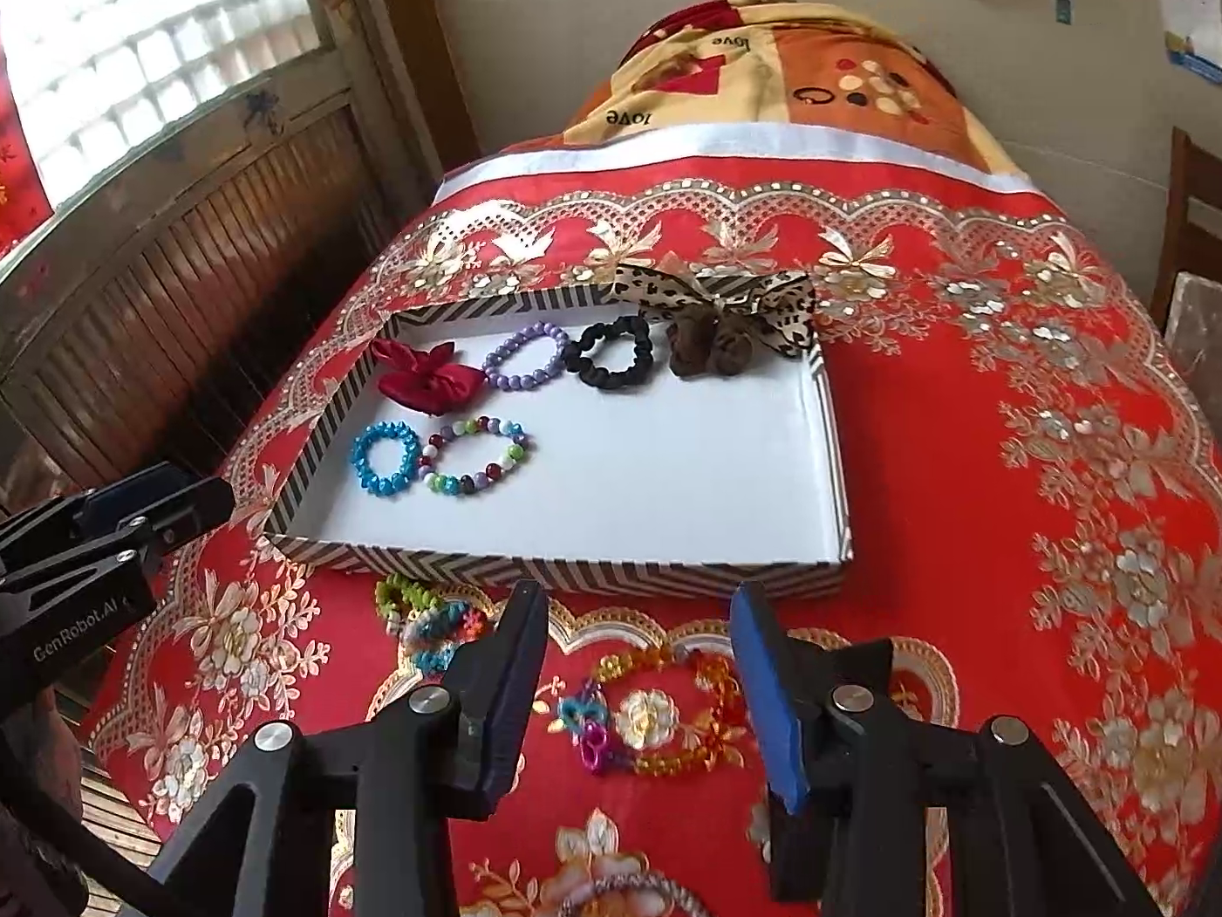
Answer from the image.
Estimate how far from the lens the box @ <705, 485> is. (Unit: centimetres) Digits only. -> 29.1
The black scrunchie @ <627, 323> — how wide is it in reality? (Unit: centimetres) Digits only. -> 6.0
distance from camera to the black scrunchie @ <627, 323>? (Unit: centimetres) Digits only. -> 37.2
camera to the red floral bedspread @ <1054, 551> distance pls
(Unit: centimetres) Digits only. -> 22.2
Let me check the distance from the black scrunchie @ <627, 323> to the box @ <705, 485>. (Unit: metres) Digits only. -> 0.143
